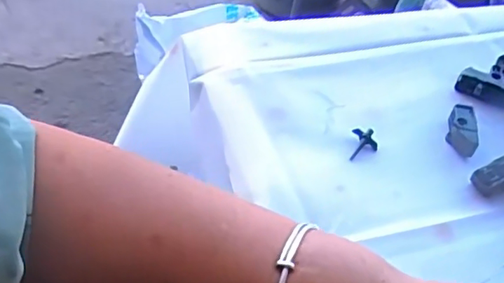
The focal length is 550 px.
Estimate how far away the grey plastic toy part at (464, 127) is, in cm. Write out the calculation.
Edge pixels: (468, 105), (461, 157)
Physical size ≈ 4.1 cm
Size in pixels = sqrt((468 - 461)^2 + (157 - 105)^2) = 52 px
Depth = focal length * physical size / size in pixels = 550 * 4.1 / 52 = 43.4 cm
